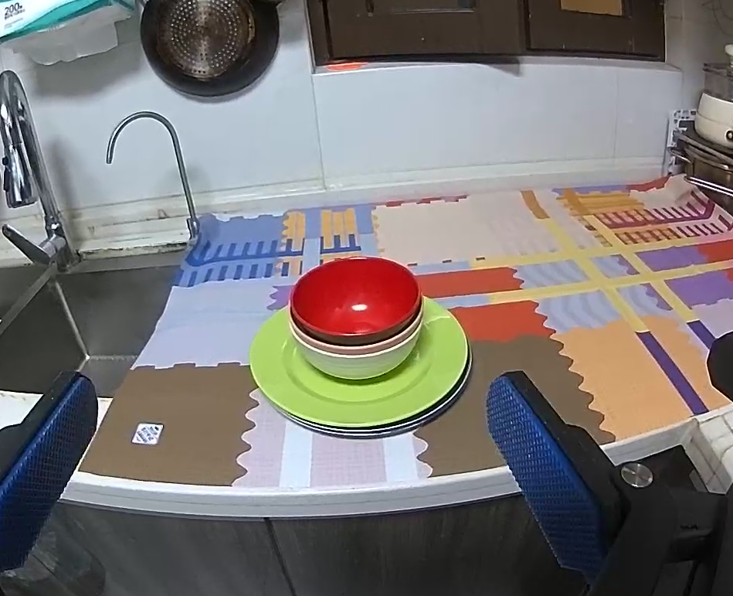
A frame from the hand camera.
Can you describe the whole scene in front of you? I'm looking at a kitchen counter covered with a colourful patterned cloth, with a stack of bowls sitting on a stack of plates in the middle. A sink and taps are on the left, and a pan hangs on the white wall behind. There are dark cabinets above and below the counter.
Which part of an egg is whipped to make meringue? The egg white.
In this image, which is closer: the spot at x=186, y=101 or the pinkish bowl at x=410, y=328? The pinkish bowl at x=410, y=328
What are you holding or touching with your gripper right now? My gripper is open and isn't holding or touching anything.
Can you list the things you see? I see stacked bowls, stacked plates, a patterned cloth, a sink, two taps, a hanging pan, a tissue packet, cabinets and some cookware at the right edge.
